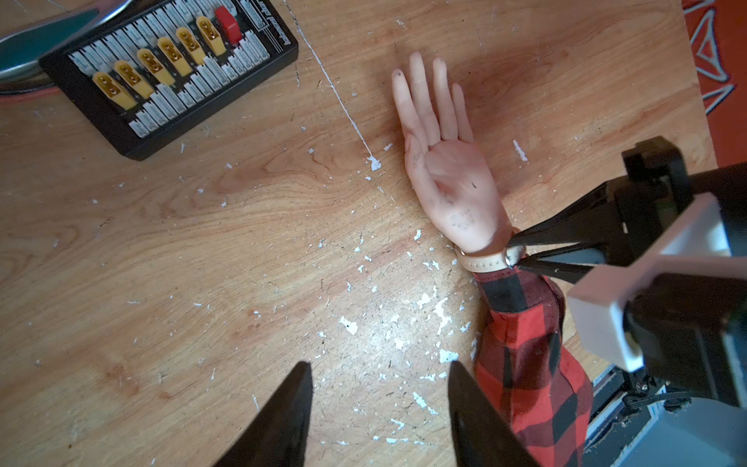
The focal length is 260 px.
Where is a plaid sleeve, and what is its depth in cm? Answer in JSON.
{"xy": [533, 380], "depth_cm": 23.2}
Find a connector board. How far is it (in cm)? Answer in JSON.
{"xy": [172, 60], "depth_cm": 17.6}
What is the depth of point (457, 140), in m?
0.249
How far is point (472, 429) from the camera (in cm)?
6.9
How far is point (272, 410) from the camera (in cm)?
7.0
